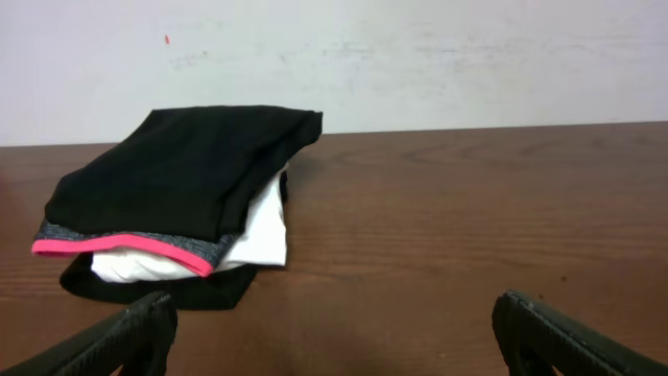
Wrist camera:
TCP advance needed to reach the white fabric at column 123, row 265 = 6.2 inches.
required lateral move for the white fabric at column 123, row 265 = Left.
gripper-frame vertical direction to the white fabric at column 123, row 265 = Down.
